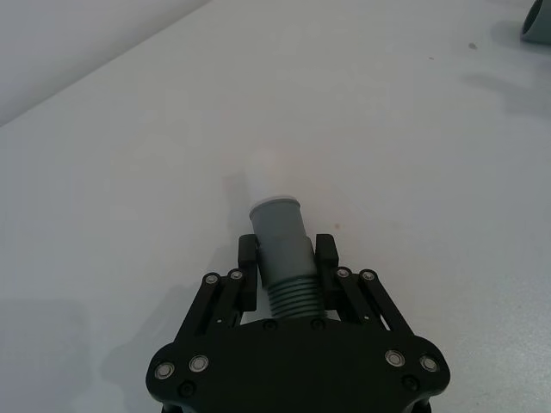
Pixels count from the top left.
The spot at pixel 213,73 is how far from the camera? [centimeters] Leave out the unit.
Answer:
22.8
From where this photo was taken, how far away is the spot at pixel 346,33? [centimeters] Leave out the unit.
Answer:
24.7
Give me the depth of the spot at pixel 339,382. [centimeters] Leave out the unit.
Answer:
9.6
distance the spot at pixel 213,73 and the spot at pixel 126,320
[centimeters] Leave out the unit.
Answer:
16.2
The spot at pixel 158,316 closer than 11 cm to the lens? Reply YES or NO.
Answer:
NO
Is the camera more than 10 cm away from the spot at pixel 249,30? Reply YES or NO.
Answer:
YES
